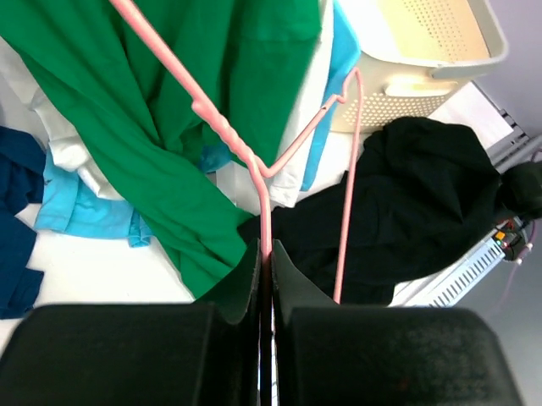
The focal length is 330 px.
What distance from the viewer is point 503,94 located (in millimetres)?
754

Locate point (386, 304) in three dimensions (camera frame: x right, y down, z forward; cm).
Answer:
(17.2, 14.8, 49.6)

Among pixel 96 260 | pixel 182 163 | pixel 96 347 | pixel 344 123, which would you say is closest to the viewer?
pixel 96 347

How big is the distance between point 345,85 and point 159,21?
7.20 inches

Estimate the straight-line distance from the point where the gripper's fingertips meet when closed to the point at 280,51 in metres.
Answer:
0.16

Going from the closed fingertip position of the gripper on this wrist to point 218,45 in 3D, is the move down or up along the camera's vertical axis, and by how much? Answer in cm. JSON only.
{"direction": "up", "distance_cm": 14.4}

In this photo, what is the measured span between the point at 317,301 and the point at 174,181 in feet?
1.14

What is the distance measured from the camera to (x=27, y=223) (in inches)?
17.26

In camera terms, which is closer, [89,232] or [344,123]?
[89,232]

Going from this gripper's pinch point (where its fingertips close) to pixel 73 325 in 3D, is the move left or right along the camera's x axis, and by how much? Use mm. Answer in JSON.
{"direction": "left", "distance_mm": 19}

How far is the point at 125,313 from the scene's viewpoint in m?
0.04

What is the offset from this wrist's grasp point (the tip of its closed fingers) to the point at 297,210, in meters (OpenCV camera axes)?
(0.039, -0.013, 0.332)

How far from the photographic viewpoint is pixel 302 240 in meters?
0.46

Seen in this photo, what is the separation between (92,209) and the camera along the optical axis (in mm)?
458

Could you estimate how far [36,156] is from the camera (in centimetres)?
44.8

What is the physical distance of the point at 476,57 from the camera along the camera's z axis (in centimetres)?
52.6

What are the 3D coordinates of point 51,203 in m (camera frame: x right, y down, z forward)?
(-0.293, -0.004, 0.433)

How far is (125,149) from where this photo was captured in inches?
14.30

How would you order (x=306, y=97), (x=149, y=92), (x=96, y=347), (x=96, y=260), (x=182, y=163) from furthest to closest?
(x=96, y=260), (x=182, y=163), (x=149, y=92), (x=306, y=97), (x=96, y=347)

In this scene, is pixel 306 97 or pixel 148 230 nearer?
pixel 306 97

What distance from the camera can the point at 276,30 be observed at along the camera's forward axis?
22.8 cm

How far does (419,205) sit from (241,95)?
345 millimetres

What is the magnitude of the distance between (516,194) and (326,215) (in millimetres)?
298

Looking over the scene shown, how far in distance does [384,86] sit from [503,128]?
0.42m

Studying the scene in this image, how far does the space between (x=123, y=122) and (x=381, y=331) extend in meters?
0.37

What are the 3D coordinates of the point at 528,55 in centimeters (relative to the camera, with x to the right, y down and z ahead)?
(53.8, -31.7, 68.6)

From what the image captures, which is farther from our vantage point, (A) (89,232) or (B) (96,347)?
(A) (89,232)
